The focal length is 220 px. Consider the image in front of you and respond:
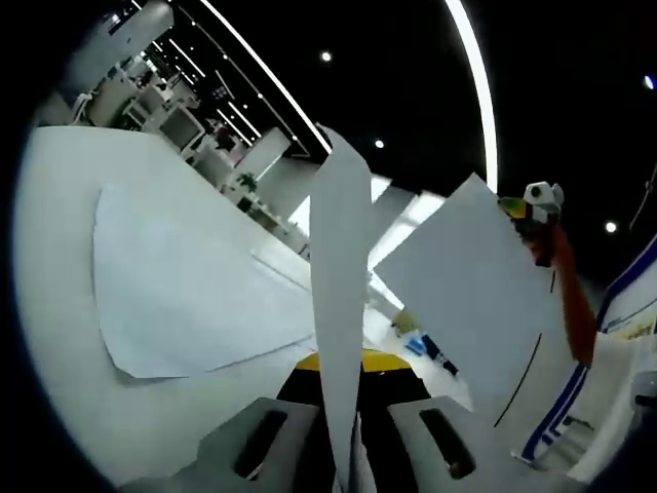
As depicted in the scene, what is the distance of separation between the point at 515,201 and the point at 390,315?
103.07 inches

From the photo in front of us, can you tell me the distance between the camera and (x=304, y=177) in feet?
18.012

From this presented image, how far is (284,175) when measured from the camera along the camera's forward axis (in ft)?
19.984

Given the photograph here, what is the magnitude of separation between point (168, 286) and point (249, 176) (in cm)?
366.5

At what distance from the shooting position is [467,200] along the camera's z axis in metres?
0.261

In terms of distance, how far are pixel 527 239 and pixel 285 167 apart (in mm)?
6930

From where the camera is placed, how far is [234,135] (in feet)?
18.280

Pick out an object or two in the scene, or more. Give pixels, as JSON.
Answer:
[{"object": "white sheet", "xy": [339, 267]}, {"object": "white table", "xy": [62, 205]}]

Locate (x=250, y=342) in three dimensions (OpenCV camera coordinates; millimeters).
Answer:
(-87, 85, 165)

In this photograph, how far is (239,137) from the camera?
5697mm

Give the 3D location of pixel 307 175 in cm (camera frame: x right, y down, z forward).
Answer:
(-109.1, -189.8, 545.8)

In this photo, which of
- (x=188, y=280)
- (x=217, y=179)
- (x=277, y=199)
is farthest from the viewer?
(x=277, y=199)

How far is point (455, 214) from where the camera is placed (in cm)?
26.5

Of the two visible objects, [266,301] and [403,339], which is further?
[403,339]

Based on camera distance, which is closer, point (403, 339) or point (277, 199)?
point (403, 339)

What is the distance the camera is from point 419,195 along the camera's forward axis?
11.204ft

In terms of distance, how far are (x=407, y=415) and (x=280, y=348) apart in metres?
0.179

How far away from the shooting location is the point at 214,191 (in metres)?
0.710
